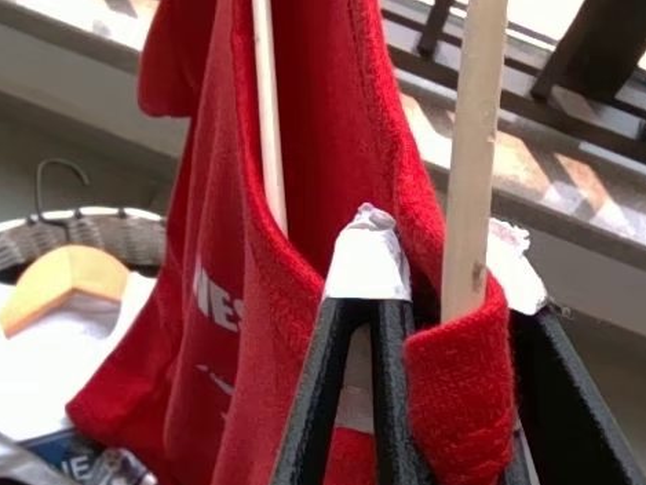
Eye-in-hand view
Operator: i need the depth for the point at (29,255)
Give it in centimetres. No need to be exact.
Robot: Approximately 66 centimetres.
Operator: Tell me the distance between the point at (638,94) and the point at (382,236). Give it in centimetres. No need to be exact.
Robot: Approximately 66 centimetres.
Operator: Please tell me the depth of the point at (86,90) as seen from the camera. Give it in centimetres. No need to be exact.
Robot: Approximately 84 centimetres.
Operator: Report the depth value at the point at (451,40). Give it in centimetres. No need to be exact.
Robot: Approximately 77 centimetres.
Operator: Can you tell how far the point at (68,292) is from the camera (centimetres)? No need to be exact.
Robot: Approximately 62 centimetres.
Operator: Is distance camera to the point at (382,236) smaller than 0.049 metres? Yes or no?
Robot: No.
